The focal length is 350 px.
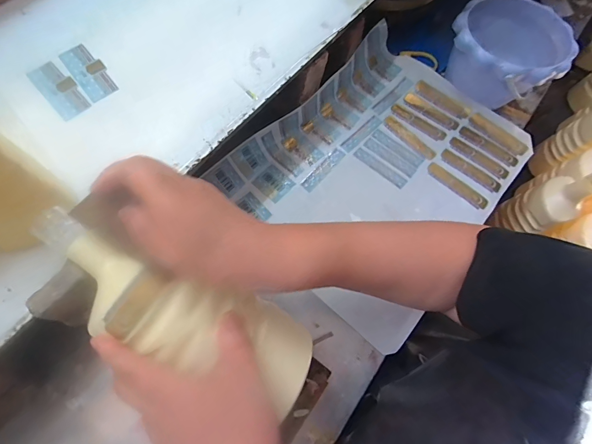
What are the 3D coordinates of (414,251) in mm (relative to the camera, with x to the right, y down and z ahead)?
(98, 23, 305)

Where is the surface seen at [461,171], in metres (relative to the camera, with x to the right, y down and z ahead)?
(0.239, -0.076, 0.521)

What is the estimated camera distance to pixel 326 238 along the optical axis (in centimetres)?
28.0

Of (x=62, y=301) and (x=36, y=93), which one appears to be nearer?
(x=62, y=301)

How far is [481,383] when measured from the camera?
25.9cm

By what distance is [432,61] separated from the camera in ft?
1.875

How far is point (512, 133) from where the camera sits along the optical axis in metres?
0.540

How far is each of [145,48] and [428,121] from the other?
0.426 metres

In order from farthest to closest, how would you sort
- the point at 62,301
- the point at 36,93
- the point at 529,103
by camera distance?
1. the point at 529,103
2. the point at 36,93
3. the point at 62,301

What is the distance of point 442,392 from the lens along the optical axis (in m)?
0.274

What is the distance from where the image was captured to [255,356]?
0.941ft

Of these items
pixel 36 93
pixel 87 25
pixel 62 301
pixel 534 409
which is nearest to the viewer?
pixel 534 409

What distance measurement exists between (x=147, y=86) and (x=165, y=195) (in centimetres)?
22.7

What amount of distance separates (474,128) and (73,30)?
1.918 ft

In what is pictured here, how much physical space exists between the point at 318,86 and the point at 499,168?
293 mm

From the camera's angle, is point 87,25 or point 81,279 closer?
point 81,279

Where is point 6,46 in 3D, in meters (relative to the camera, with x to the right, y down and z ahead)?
(-0.357, -0.216, 0.399)

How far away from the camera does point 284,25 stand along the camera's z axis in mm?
425

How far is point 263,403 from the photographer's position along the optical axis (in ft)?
0.894

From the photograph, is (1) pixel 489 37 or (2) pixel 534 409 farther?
(1) pixel 489 37

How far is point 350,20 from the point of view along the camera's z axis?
17.04 inches

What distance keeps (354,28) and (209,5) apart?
0.646 ft

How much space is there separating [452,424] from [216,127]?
32.7cm
